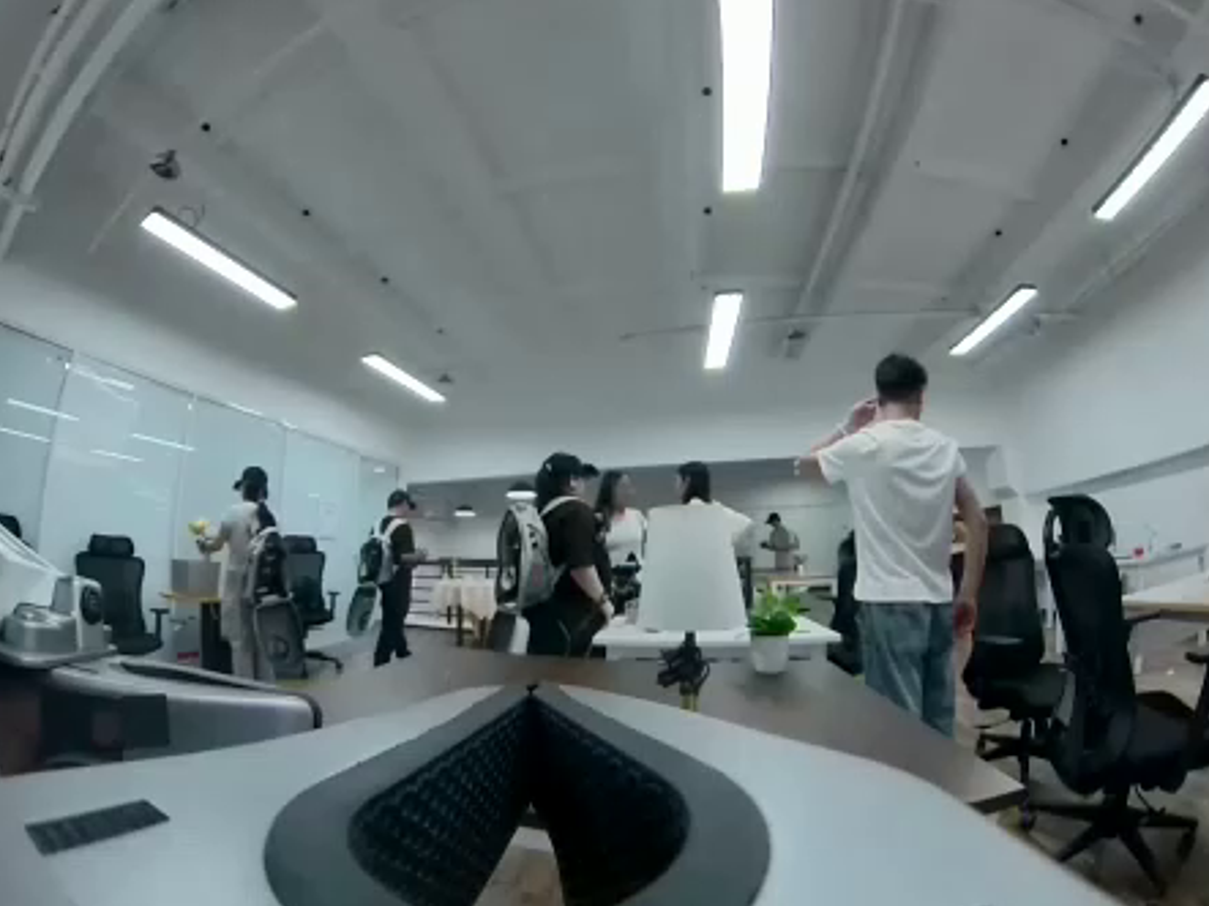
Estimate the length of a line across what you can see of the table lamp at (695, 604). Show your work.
Real size ≈ 14.0 cm
Edge pixels: (638, 614), (740, 597)
Size in pixels = √((740 - 638)² + (614 - 597)²) = 103 px
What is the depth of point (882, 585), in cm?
108.5
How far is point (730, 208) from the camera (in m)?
2.607
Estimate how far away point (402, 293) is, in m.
3.847
